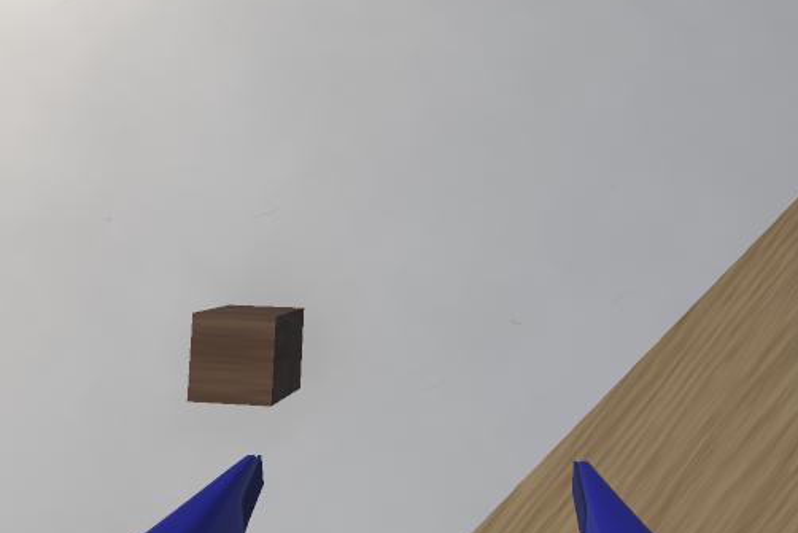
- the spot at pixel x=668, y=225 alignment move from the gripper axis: 94 mm to the right and 7 mm up.
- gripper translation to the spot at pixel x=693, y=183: 104 mm to the right, 23 mm up and 151 mm forward.
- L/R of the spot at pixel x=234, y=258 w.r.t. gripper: Left.
